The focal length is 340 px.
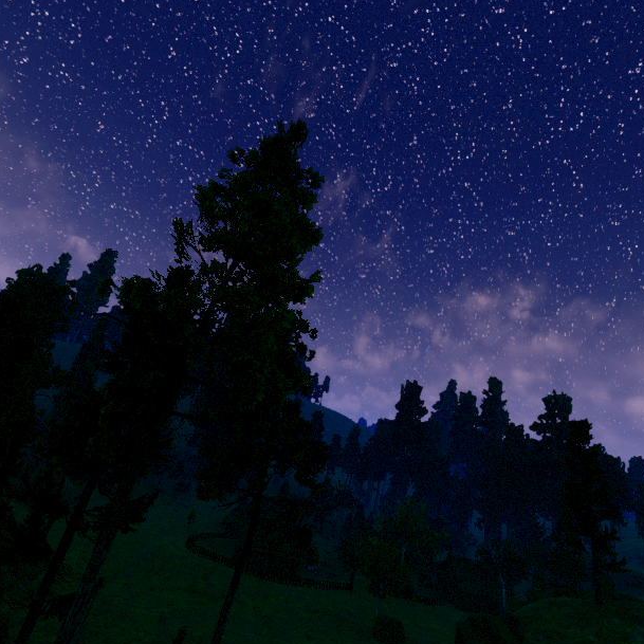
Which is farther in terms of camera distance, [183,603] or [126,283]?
[183,603]

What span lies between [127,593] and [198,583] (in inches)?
383

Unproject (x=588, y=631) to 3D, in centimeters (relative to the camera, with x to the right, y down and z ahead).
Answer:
(2168, 2499, 2810)

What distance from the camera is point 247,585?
168 ft

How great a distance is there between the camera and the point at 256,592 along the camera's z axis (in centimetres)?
5002

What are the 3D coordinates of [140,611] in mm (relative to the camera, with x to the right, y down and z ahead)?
(-20458, 32288, 38417)

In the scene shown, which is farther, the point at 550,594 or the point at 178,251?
the point at 550,594

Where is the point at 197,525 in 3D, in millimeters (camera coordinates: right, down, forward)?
(-28368, 45551, 77445)

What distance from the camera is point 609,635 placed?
2786 centimetres

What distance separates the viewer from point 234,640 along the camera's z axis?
36745 mm

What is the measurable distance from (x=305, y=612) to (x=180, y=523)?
4020 cm

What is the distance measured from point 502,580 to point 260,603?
2084 inches

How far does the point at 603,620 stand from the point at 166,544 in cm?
5994

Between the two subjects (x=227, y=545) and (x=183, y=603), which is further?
(x=227, y=545)

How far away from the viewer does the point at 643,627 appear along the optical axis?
28556 mm

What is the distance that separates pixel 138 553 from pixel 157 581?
1022 centimetres

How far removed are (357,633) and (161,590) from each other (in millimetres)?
25892

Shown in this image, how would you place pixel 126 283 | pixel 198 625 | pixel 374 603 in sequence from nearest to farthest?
pixel 126 283 → pixel 198 625 → pixel 374 603

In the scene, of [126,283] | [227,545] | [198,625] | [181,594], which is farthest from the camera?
[227,545]

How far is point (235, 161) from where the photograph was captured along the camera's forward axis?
2932 cm

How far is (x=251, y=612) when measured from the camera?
45156 millimetres

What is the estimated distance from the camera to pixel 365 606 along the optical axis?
54451mm

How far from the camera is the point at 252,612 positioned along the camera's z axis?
45.2m
